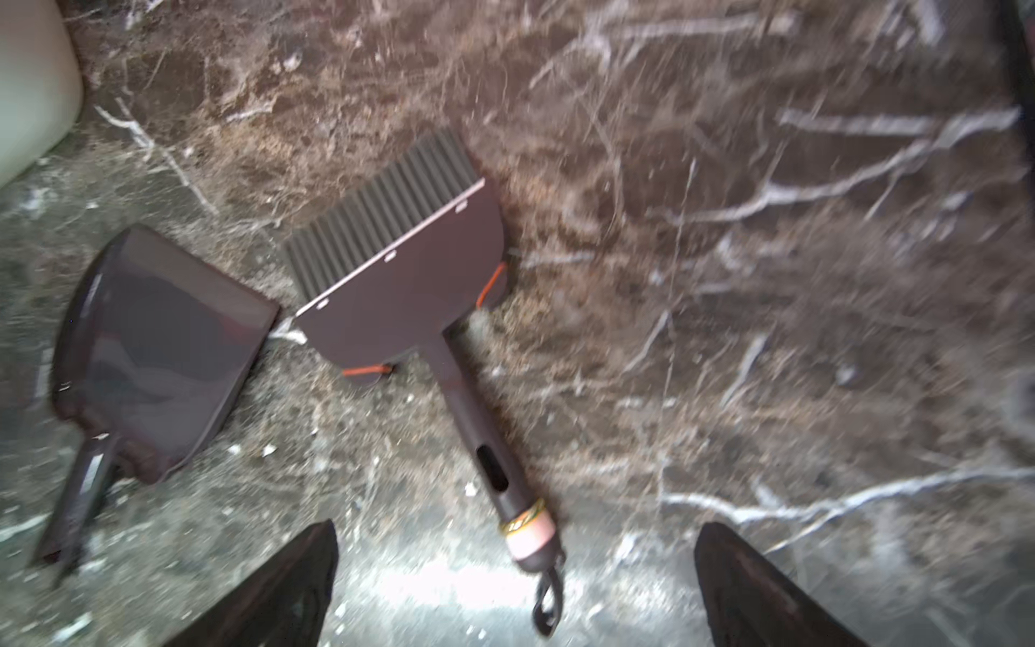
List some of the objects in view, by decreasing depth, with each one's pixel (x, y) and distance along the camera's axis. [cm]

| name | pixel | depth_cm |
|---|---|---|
| brown dustpan | [156, 345] | 28.3 |
| brown dustpan | [383, 276] | 24.8 |

